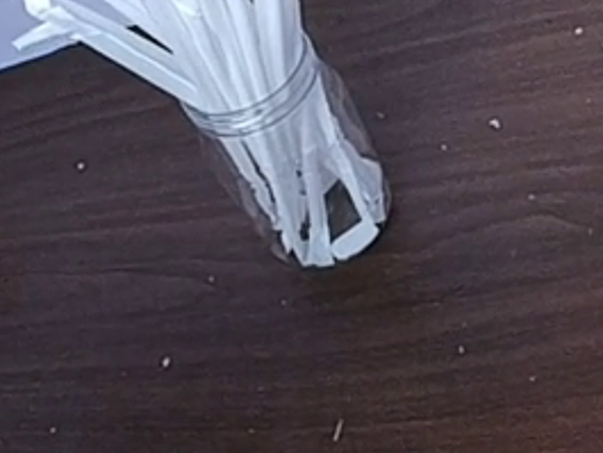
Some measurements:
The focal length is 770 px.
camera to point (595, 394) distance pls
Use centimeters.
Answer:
Maybe 32.6 centimeters.
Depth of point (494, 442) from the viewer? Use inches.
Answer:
13.0 inches.
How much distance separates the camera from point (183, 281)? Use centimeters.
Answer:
Somewhere near 44.0 centimeters.
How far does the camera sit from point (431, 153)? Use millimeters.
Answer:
The depth is 428 millimeters.
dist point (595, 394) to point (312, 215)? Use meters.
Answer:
Around 0.160 meters.
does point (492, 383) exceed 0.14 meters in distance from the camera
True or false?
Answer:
True.
